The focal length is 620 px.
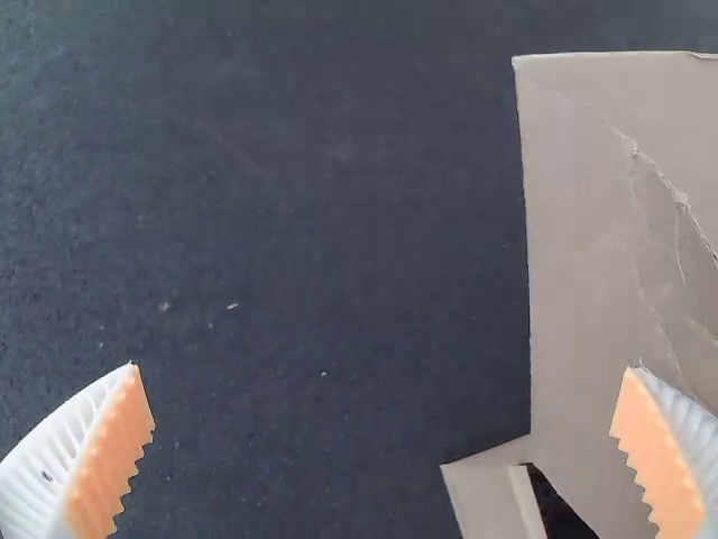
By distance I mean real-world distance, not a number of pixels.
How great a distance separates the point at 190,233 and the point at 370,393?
0.371 feet

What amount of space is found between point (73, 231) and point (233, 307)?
0.093 meters

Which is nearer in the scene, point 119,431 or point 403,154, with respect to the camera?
point 119,431

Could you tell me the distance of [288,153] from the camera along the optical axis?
0.302m

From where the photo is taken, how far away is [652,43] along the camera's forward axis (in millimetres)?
385

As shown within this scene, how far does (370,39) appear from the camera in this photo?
0.334 meters

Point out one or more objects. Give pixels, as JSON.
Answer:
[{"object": "lid", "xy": [611, 225]}]

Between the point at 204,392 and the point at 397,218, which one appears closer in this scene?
the point at 204,392

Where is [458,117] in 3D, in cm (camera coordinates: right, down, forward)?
(3.9, -8.9, 32.8)

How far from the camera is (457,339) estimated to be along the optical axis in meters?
0.290

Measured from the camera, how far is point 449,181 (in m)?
0.314

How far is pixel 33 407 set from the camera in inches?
9.45

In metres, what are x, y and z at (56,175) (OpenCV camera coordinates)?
(-0.172, -0.055, 0.276)

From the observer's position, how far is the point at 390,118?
319 millimetres

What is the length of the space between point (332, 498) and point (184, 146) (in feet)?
0.607

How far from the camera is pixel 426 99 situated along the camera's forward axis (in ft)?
1.074

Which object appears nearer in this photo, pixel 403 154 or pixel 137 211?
pixel 137 211

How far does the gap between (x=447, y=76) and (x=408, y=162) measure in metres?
0.064
